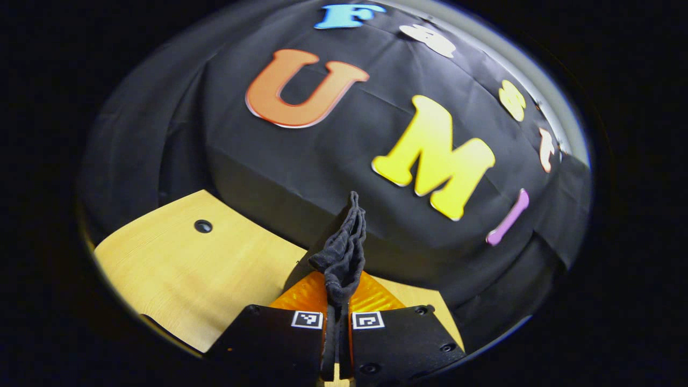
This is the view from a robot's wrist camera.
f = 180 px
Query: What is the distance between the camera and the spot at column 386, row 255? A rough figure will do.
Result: 0.52 m.
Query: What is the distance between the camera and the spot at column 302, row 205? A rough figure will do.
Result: 0.46 m.
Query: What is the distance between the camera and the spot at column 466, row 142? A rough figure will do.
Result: 0.40 m.
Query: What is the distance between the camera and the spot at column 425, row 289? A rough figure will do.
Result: 0.62 m.
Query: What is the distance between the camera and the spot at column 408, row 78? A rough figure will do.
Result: 0.36 m.
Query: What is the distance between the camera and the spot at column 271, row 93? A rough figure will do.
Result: 0.37 m.
